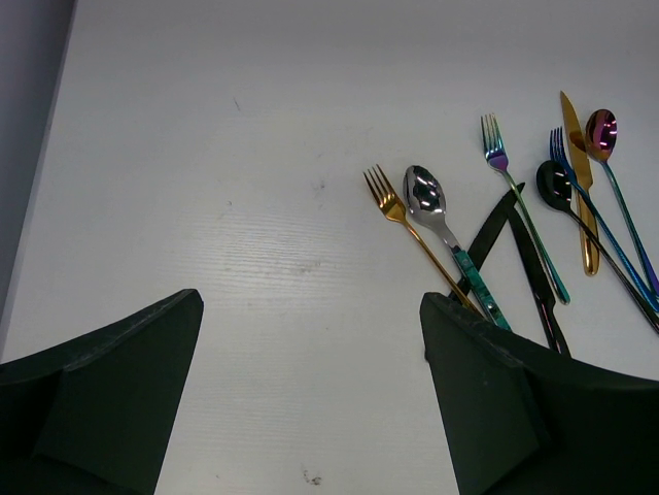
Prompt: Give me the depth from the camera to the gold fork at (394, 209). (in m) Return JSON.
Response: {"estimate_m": 0.407}

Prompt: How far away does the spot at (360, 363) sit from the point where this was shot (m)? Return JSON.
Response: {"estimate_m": 0.368}

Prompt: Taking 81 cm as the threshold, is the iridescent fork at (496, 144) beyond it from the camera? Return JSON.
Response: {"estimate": false}

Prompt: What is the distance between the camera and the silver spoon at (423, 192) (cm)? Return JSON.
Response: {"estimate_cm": 39.4}

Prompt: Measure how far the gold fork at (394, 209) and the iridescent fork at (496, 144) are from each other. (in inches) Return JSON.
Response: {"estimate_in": 5.4}

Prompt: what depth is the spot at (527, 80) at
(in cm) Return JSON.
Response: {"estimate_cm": 46.2}

